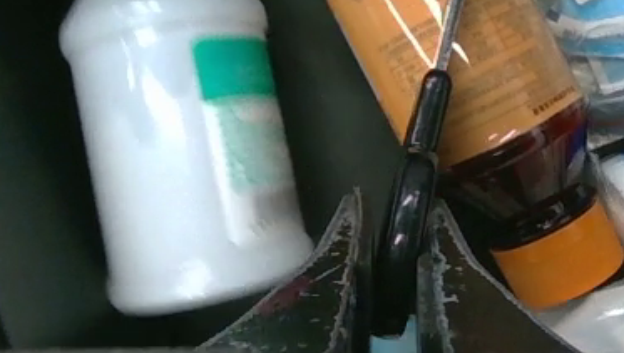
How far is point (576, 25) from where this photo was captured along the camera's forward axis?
163 mm

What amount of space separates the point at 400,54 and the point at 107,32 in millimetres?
60

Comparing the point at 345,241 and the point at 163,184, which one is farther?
the point at 163,184

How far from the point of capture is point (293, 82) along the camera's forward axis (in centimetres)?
19.8

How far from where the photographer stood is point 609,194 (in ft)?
0.527

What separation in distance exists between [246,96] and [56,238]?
4.7 cm

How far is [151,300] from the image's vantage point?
0.515 feet

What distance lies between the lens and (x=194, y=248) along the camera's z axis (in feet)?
0.497

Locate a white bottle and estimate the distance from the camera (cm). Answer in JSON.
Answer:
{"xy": [173, 96], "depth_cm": 15.3}

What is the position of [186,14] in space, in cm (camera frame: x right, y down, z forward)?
(-2.6, -3.4, 15.5)

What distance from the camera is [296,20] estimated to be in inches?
7.79

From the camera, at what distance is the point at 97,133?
159 mm

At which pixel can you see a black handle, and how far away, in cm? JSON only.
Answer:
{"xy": [427, 112], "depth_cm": 12.8}

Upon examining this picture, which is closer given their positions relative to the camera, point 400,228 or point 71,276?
point 400,228

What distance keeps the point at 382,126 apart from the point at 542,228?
0.060 m

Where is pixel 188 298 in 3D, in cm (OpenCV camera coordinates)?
(-2.4, 2.4, 15.4)

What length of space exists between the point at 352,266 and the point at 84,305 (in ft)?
0.238

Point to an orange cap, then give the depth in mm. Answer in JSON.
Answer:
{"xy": [561, 256], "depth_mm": 152}

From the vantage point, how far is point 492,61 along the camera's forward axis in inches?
5.67

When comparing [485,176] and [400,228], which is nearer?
[400,228]
